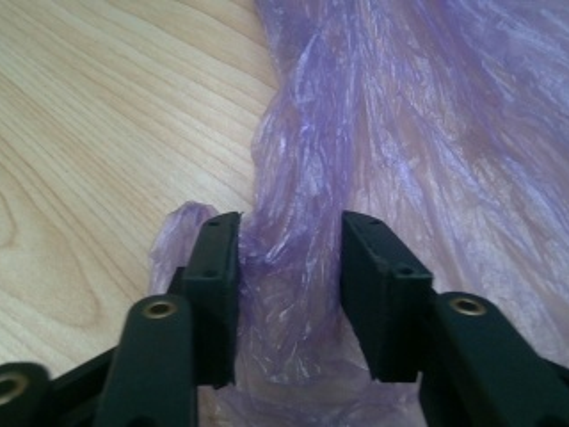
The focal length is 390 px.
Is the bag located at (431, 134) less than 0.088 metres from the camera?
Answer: No
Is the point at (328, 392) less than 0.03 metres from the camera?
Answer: No
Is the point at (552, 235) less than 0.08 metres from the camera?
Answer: No
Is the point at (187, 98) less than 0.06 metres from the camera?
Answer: No
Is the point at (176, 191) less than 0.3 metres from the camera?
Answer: Yes
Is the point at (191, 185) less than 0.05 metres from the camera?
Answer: No
